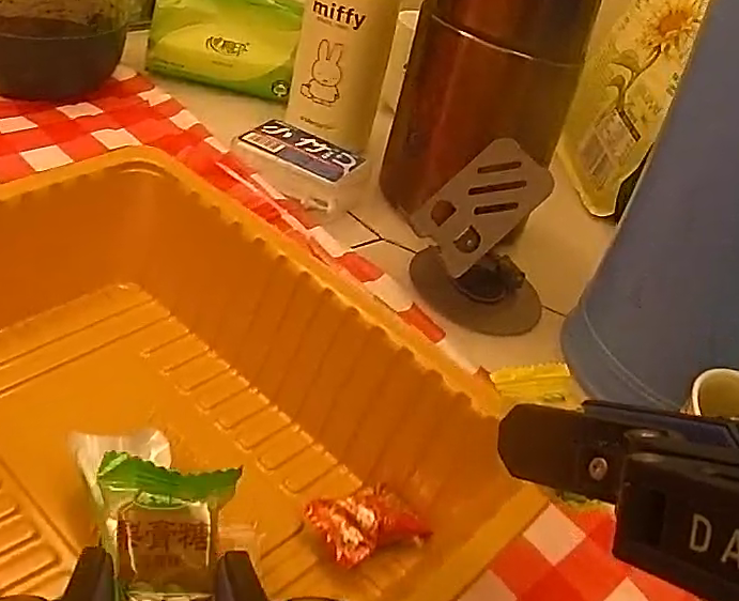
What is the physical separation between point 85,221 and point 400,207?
0.780 feet

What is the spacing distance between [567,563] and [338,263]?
0.218m

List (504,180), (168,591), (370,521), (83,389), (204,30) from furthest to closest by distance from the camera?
(204,30) → (504,180) → (83,389) → (370,521) → (168,591)

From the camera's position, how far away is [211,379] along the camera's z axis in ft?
1.219

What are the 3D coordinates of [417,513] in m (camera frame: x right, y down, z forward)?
(0.022, 0.088, 0.328)

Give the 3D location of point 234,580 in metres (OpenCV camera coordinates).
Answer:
(-0.020, 0.044, 0.120)

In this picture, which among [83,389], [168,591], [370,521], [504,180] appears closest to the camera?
[168,591]

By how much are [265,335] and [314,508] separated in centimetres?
9.1

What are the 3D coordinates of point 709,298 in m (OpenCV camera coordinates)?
(0.179, -0.004, 0.391)

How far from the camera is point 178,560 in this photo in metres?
0.138

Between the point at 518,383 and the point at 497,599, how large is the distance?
0.482 ft

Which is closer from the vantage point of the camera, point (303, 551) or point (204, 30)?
point (303, 551)

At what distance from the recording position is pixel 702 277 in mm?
391

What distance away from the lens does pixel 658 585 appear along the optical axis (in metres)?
0.344

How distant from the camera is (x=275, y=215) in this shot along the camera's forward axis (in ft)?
1.588

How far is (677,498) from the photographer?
0.415ft

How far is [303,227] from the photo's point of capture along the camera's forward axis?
48.0 cm

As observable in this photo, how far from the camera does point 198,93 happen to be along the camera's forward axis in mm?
627

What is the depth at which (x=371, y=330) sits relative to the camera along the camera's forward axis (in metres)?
0.336

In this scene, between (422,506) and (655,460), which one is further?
(422,506)

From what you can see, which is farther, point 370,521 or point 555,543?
point 555,543

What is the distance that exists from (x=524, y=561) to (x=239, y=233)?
0.198 m

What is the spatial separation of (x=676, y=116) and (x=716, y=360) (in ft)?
0.418
